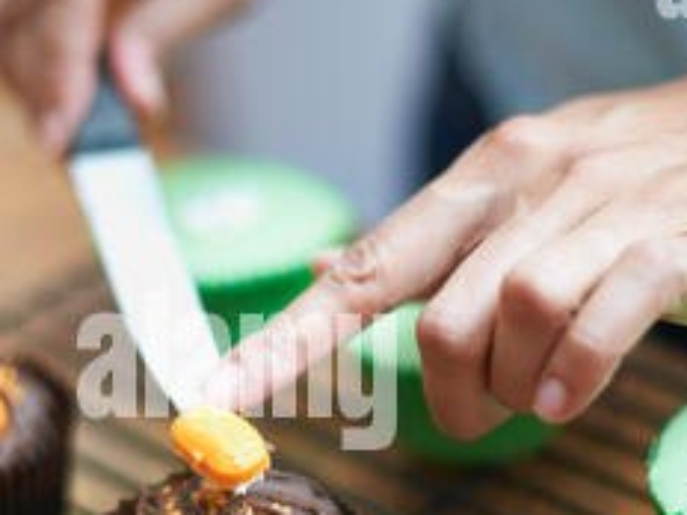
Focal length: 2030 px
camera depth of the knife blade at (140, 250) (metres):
0.62
